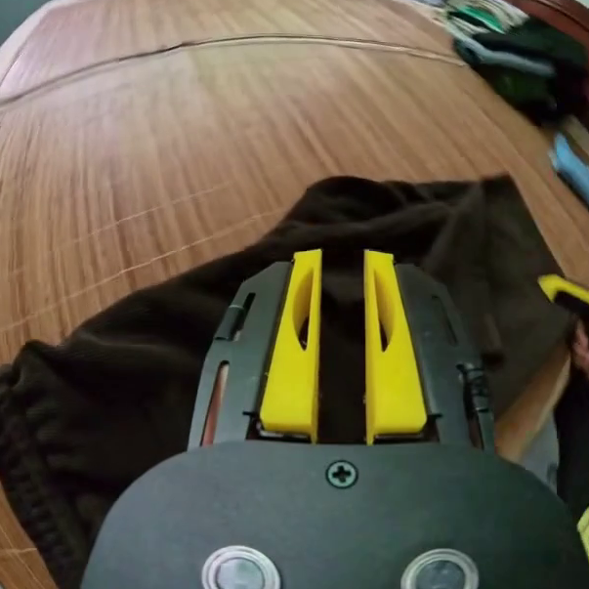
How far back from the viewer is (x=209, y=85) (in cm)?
33.6

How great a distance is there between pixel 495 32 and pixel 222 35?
96.9 cm

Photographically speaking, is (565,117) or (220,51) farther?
(565,117)

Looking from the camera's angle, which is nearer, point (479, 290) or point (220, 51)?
point (479, 290)

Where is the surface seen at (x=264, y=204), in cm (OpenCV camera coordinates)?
(-3.5, -9.6, 28.9)

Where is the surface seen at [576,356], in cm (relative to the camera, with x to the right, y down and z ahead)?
(44.5, 12.0, 28.9)

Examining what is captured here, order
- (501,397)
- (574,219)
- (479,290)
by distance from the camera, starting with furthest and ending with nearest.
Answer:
(574,219) → (479,290) → (501,397)

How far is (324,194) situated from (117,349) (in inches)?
9.12

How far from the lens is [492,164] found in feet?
1.38

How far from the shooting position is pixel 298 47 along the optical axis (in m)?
0.42

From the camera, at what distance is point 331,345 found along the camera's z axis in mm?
237

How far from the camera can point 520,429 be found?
0.797 ft

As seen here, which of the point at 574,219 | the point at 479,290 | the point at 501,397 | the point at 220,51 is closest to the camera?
the point at 501,397

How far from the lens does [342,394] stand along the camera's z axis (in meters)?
0.23

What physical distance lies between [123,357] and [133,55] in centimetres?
52.5

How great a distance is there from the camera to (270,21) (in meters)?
0.45

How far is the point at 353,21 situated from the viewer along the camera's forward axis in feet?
1.80

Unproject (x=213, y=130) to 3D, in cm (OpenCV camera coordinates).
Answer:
(-11.1, -20.4, 30.9)

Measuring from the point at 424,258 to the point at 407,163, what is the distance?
179mm

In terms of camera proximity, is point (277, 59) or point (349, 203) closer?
point (349, 203)

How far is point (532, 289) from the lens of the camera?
0.938 feet

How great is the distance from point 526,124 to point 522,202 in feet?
2.07

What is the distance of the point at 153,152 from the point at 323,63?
0.38 m
